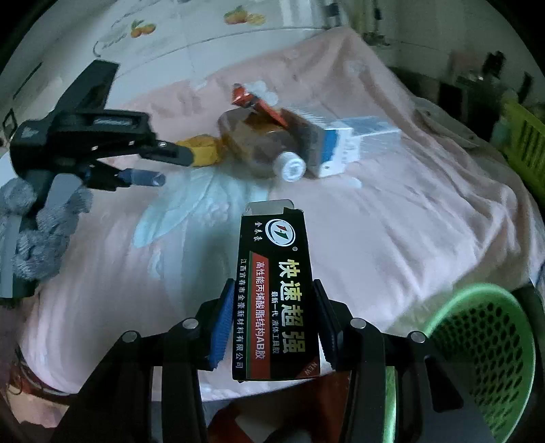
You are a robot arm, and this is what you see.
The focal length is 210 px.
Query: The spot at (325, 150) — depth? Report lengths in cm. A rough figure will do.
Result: Approx. 22 centimeters.
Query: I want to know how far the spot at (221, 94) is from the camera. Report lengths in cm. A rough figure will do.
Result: Approx. 40 centimeters.
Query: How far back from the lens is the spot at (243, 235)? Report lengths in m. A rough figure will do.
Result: Approx. 0.13 meters.
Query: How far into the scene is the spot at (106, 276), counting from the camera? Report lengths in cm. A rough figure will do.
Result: Approx. 19 centimeters.
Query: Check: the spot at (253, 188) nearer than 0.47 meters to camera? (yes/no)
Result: Yes.
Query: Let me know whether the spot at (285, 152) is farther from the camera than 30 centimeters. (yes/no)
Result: No.
